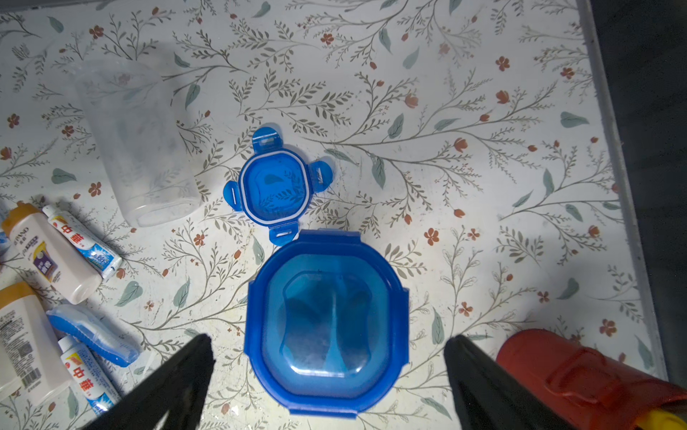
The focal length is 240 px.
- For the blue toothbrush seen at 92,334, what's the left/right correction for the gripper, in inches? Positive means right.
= -10.3
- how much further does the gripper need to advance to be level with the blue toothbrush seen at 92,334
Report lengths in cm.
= 11.2
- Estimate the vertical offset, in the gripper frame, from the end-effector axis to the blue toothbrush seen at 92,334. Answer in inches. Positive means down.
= 5.5
